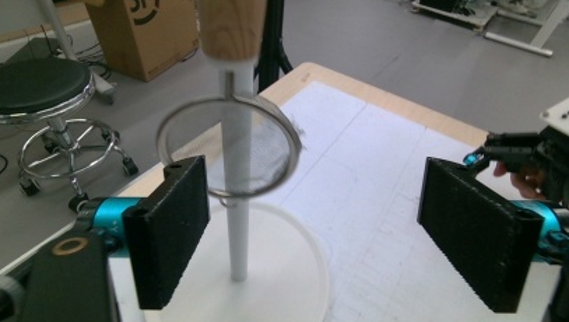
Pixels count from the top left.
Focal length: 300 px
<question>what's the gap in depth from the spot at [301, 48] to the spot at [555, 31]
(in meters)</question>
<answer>0.69m.</answer>
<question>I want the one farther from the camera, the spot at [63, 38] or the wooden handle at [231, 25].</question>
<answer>The spot at [63, 38].</answer>
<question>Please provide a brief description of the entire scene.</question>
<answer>In an indoor workspace, black gripper jaws with teal parts frame a table covered in white, on which a white pole stands on a round base with a metal ring around it. A black stool on a wheeled metal frame and a cardboard box stand on the grey floor behind the table. At the right, part of a hand is visible near another dark device.</answer>
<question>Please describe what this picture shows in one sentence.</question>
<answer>A pair of black gripper jaws is positioned on either side of an upright white pole with a metal ring around it, above a table with a white covering.</answer>
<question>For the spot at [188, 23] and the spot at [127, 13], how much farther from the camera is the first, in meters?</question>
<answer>0.42m.</answer>
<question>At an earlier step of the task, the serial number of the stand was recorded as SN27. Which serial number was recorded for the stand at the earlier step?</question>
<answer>The recorded serial number was SN27.</answer>
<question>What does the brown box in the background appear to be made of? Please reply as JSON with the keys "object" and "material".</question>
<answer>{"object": "brown box", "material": "cardboard"}</answer>
